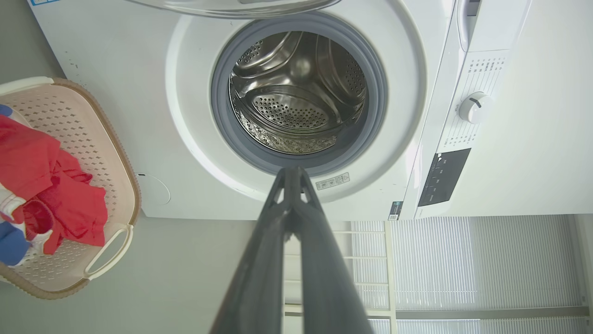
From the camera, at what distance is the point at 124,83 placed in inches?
16.97

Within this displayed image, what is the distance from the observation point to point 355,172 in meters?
0.53

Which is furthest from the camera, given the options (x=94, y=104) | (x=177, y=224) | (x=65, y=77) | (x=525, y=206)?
(x=177, y=224)

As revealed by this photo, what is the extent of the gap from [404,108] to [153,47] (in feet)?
1.54

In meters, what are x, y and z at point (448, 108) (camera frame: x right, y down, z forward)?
(0.292, -0.097, 0.420)

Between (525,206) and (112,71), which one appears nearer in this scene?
(112,71)

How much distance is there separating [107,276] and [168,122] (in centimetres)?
43.4

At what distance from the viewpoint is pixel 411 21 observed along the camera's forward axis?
0.34m

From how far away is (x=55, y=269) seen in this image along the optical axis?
345 mm

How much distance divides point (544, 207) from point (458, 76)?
53.9 cm

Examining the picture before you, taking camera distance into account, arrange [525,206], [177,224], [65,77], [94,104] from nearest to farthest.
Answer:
1. [94,104]
2. [65,77]
3. [525,206]
4. [177,224]

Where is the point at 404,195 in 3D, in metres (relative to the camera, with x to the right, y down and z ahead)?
(0.264, 0.086, 0.538)

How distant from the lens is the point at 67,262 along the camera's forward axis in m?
0.36

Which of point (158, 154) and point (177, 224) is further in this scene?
point (177, 224)

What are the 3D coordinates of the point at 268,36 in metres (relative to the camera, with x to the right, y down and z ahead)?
(-0.046, -0.224, 0.407)

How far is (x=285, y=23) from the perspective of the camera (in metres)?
0.38

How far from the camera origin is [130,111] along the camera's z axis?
463 mm

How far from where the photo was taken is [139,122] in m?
0.48

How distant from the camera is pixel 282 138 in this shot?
532 millimetres

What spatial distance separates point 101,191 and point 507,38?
773 millimetres

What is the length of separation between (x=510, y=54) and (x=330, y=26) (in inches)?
12.35
